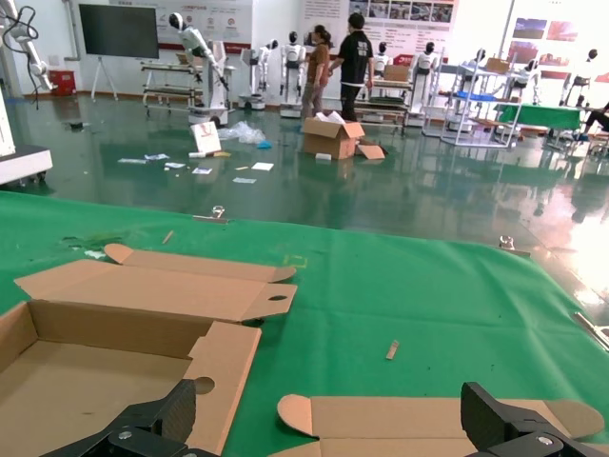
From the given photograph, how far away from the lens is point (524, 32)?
5043 mm

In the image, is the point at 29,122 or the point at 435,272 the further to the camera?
the point at 29,122

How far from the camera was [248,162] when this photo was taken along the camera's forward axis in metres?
3.840

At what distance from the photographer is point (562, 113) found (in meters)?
4.405

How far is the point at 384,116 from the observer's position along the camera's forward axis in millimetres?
5704

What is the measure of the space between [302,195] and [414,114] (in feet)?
10.708

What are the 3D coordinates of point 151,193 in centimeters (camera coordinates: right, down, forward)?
(-123.4, -29.6, 296.4)

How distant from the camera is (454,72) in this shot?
512.6 centimetres

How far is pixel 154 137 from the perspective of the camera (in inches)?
171.67

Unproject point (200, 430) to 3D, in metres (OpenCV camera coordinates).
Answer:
(-0.079, 0.149, 0.276)

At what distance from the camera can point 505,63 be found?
4546 millimetres

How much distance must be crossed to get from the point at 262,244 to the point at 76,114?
549.6 centimetres

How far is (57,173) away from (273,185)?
183.9cm

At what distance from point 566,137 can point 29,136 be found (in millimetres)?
6796

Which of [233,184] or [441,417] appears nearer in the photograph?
[441,417]

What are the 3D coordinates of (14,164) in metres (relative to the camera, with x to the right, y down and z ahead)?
(-1.980, -0.453, 2.501)

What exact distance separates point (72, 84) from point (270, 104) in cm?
303.1

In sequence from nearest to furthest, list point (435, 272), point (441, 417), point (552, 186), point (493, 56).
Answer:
1. point (441, 417)
2. point (435, 272)
3. point (552, 186)
4. point (493, 56)

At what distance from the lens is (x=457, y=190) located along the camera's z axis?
349.2 centimetres

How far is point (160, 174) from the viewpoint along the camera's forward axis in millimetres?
3344

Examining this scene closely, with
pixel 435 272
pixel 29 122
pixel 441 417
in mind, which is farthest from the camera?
pixel 29 122

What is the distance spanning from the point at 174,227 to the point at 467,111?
198.19 inches

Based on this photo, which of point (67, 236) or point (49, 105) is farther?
point (49, 105)
